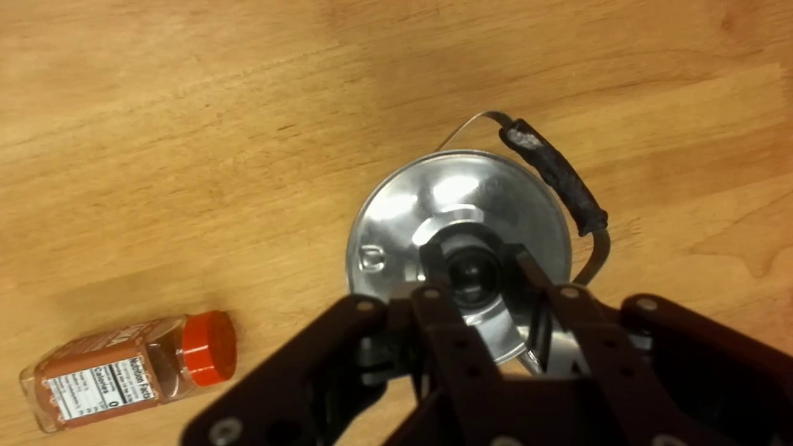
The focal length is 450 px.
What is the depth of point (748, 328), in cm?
33.7
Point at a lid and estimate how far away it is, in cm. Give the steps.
Position in the image: (207, 335)
Edges: (206, 313), (213, 384)
Apparent size = sqrt((213 - 206)**2 + (384 - 313)**2) = 71 px
Actual size ~ 4.3 cm
Depth = focal length * actual size / apparent size = 450 * 4.3 / 71 = 27.3 cm
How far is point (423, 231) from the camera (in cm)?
17.7
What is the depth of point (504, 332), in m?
0.178
